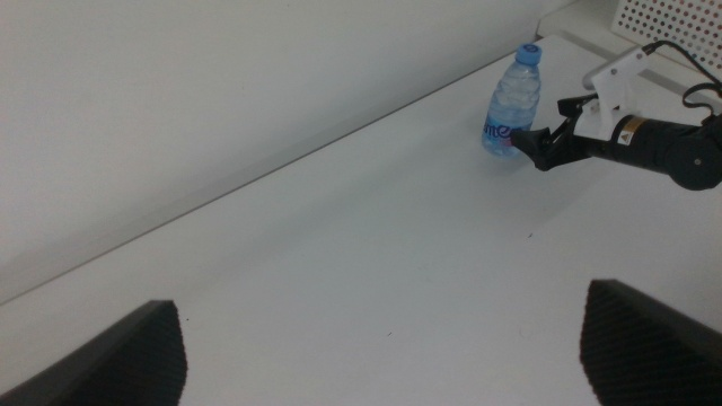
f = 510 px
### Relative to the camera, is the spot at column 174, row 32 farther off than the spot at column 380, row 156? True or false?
False

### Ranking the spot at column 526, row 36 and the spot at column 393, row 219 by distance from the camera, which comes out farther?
spot at column 526, row 36

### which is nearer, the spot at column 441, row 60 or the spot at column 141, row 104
spot at column 141, row 104

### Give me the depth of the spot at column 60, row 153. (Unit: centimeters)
55.4

